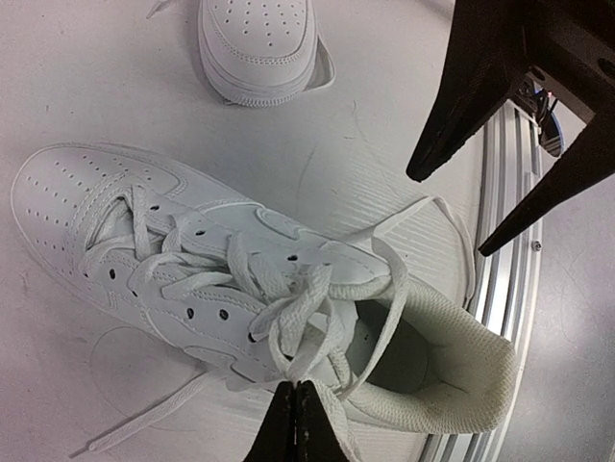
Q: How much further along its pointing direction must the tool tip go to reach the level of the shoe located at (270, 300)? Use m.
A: It's 0.022 m.
